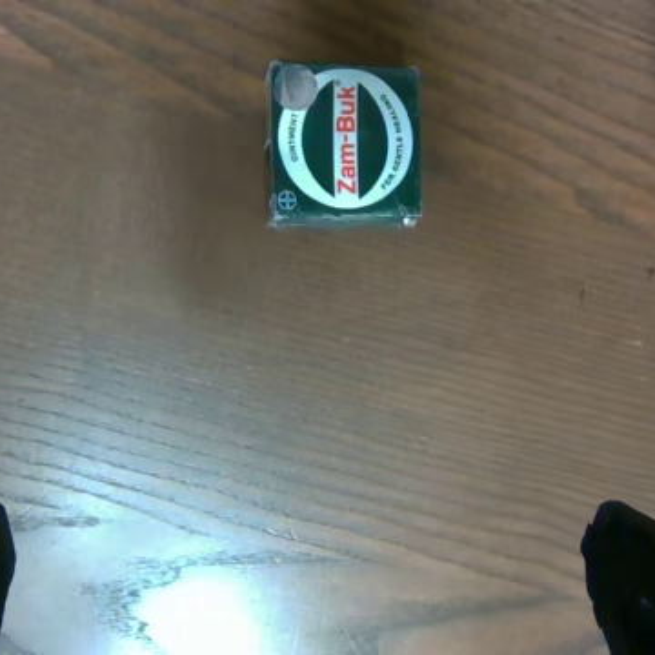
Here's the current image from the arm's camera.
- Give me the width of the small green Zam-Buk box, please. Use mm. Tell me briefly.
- I'd estimate 62 mm.
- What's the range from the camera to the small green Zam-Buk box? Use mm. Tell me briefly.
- Roughly 238 mm from the viewpoint.
